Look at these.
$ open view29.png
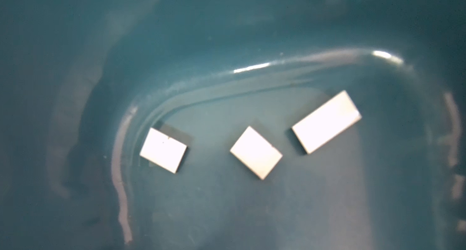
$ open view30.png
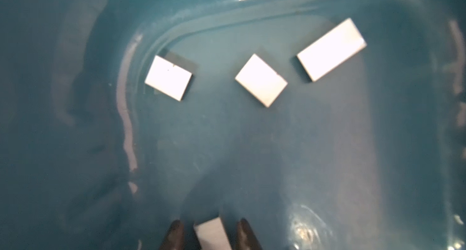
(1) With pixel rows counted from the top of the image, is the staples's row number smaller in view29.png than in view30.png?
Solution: No.
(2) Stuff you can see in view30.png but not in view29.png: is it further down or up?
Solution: Down.
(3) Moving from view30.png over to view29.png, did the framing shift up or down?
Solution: Up.
